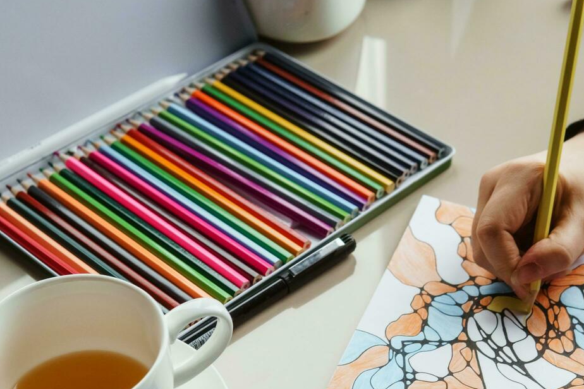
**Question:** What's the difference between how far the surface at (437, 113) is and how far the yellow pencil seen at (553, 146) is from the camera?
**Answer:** 6.6 in

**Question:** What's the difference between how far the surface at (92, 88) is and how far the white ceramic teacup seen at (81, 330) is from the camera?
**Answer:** 6.5 in

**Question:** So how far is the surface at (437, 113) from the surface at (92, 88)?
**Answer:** 9.0 in

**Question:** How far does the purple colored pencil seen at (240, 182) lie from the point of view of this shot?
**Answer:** 27.6 in

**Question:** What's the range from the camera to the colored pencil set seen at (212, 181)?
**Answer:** 27.7 in

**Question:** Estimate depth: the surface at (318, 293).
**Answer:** 26.0 in

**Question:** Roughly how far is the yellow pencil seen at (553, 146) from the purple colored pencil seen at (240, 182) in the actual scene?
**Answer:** 7.8 in

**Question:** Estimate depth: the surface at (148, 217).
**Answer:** 26.6 in

